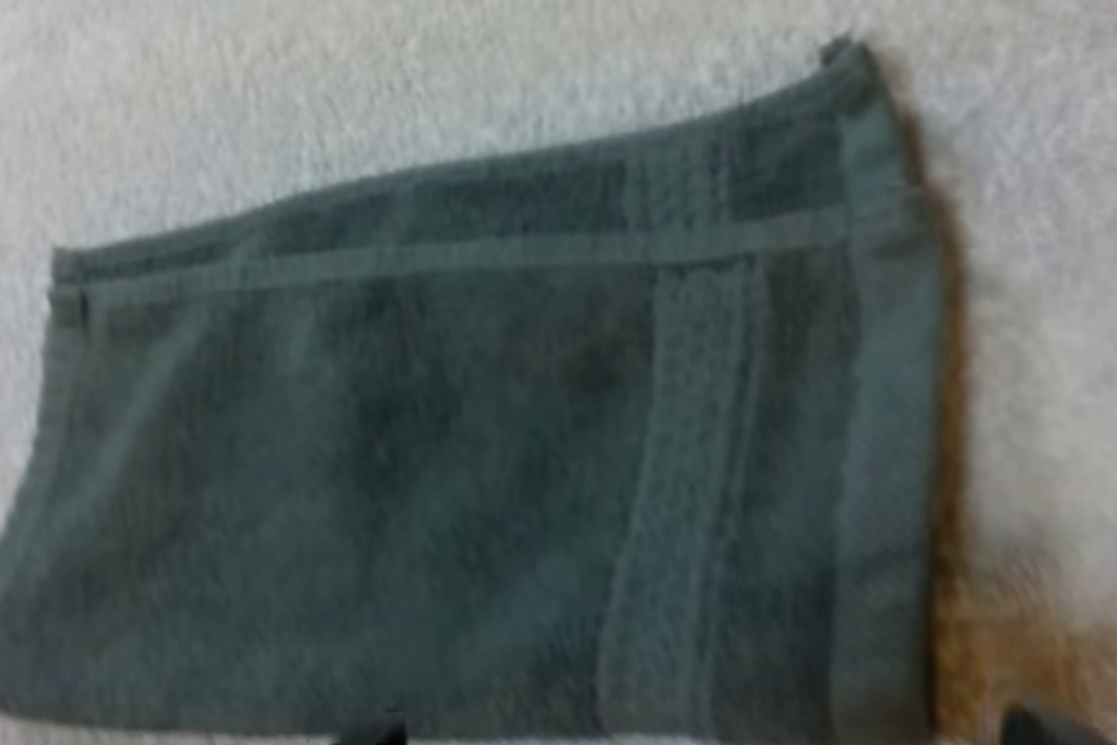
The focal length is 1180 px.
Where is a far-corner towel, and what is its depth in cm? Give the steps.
Pixel: (544, 444)
Edge pixels: (463, 735), (477, 161)
Span in the image = sqrt((477 - 463)^2 + (735 - 161)^2) = 574 px
Actual span ≈ 14.9 cm
Distance from the camera = focal length * actual span / span in the image = 1180 * 14.9 / 574 = 30.6 cm
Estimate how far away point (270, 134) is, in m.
0.352
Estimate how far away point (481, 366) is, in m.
0.299
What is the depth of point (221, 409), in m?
0.328
